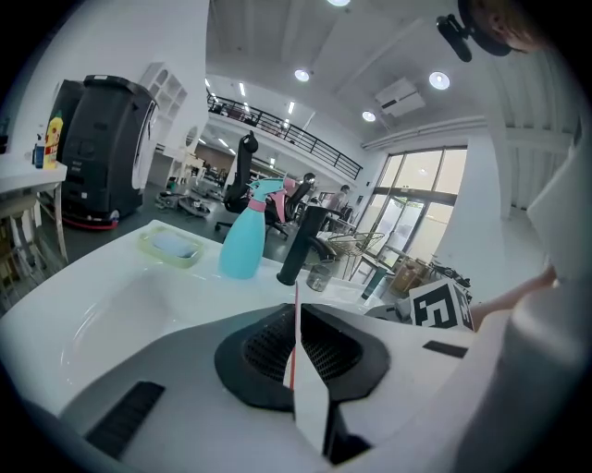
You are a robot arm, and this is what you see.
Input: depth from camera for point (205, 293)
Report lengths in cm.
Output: About 18.9cm.
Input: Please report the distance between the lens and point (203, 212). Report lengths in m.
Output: About 1.539m.
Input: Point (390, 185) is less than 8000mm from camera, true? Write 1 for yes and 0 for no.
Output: 1
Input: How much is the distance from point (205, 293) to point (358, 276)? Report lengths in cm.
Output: About 201.5cm.
